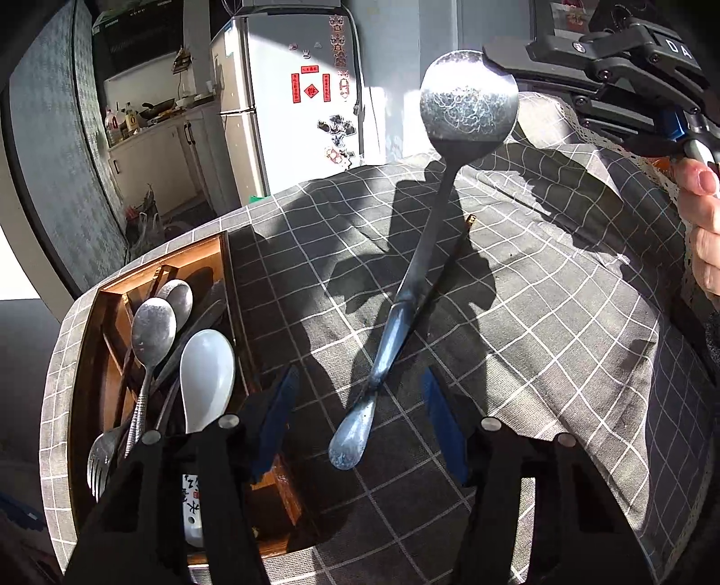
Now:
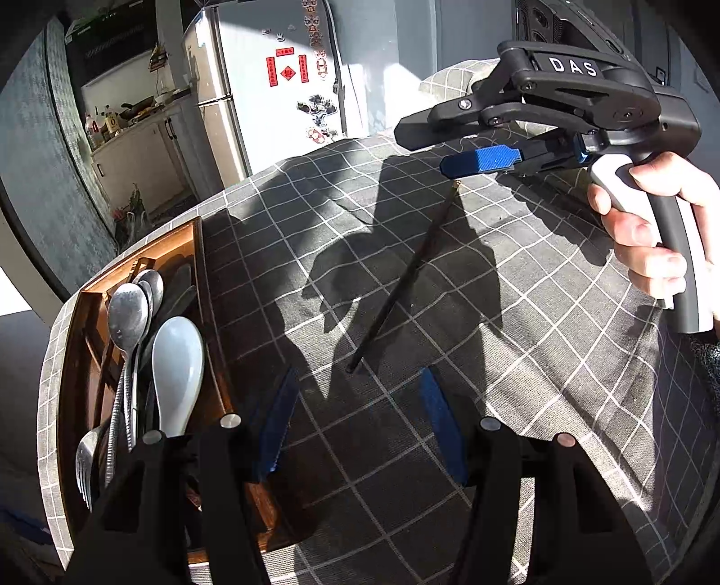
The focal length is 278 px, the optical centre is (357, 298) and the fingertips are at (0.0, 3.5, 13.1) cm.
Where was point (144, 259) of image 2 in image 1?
[167, 266]
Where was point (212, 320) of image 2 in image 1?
[243, 334]
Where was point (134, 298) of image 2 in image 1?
[163, 315]
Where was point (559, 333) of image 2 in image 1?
[559, 365]
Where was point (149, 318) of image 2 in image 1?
[177, 331]
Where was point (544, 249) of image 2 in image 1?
[549, 286]
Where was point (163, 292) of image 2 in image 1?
[192, 305]
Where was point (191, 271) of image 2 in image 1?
[222, 286]
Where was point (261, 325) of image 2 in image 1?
[288, 343]
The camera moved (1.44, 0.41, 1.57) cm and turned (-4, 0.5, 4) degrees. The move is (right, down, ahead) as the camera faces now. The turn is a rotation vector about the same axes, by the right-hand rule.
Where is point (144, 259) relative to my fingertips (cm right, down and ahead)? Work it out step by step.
Match in image 1: (167, 266)
Lens distortion: too large to triangulate
Estimated depth ≈ 21.9 cm
Right of the camera ≈ -21.7 cm
Down from the camera ≈ -3.9 cm
Offset = (right, down, depth) − fingertips = (-21.7, -3.9, 21.9) − (0.0, 3.5, 13.1) = (-21.7, -7.4, 8.8) cm
Between the fingers? no
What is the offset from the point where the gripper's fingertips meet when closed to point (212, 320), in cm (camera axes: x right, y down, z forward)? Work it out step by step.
Match in image 1: (243, 334)
Lens distortion: too large to triangulate
Estimated depth ≈ 15.0 cm
Right of the camera ≈ -8.7 cm
Down from the camera ≈ 1.3 cm
Offset = (right, down, depth) − fingertips = (-8.7, 1.3, 15.0) − (0.0, 3.5, 13.1) = (-8.7, -2.2, 1.9) cm
Between the fingers? no
